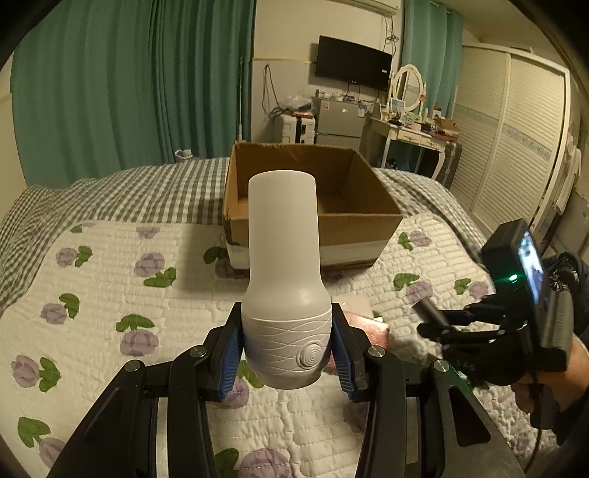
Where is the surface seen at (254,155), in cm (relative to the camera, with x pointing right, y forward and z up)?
(-5.0, 34.1, 15.6)

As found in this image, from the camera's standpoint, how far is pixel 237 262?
0.27 meters

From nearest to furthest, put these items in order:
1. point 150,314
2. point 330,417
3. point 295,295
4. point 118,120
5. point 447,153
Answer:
point 295,295
point 330,417
point 150,314
point 118,120
point 447,153

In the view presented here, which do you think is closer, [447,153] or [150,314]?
[150,314]

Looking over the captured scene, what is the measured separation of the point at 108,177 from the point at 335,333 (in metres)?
0.67

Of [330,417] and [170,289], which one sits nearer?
[330,417]

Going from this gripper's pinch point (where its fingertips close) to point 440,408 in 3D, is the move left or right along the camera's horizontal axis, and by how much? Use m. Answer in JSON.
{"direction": "right", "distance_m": 0.048}

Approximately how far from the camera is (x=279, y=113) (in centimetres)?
164.8

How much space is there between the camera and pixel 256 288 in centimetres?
9.9

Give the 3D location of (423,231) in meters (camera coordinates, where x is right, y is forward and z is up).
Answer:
(0.268, 0.379, 0.039)

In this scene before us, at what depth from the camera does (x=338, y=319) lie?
0.10 m

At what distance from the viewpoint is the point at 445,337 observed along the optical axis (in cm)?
16.9

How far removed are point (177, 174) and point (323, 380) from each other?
48.0 centimetres

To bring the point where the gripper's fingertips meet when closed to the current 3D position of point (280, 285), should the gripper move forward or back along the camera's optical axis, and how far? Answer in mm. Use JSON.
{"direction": "back", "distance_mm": 36}

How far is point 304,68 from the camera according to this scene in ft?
4.94

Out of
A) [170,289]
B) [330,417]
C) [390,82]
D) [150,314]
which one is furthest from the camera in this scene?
[390,82]

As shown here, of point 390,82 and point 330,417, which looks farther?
point 390,82

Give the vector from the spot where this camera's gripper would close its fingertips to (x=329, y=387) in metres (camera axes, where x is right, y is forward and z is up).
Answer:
(0.043, 0.057, -0.096)

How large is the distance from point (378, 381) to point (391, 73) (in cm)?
242.2

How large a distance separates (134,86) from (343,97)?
1676 millimetres

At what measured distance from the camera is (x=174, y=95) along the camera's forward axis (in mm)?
1525

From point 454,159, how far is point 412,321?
2369 mm

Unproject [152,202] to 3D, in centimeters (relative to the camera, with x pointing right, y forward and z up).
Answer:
(-25.0, 36.9, 9.3)

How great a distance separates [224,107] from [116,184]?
1.77 meters

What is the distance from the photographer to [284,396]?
0.576 feet

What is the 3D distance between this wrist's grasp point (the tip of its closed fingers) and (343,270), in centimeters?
21.4

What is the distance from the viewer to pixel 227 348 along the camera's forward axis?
0.08 m
